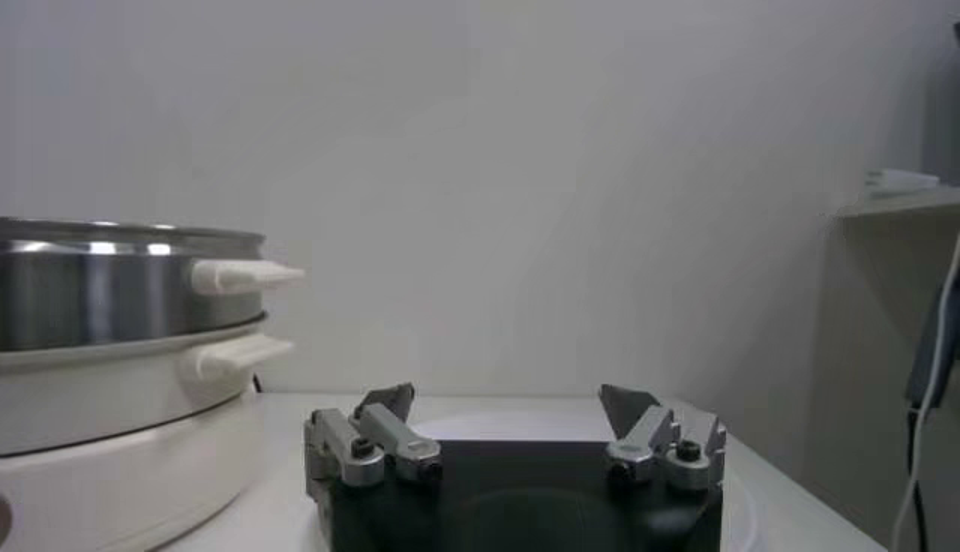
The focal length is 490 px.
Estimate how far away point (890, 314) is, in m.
0.787
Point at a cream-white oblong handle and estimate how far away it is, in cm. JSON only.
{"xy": [221, 276], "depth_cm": 34.8}
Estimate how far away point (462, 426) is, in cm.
54.7
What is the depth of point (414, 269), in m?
0.731
